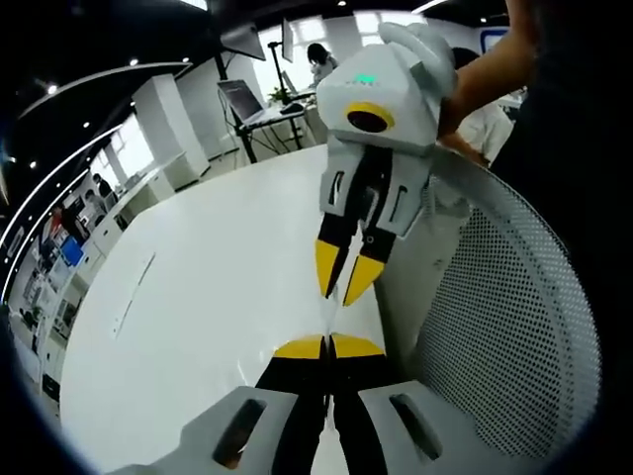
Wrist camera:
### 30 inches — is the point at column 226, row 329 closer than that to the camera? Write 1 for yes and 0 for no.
1

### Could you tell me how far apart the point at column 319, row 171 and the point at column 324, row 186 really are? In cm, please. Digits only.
41.4

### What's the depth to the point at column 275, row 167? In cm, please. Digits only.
67.2

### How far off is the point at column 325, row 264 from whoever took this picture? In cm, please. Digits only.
17.7

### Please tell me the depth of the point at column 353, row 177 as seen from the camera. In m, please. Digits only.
0.161

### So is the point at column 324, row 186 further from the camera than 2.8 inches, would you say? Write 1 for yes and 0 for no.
1

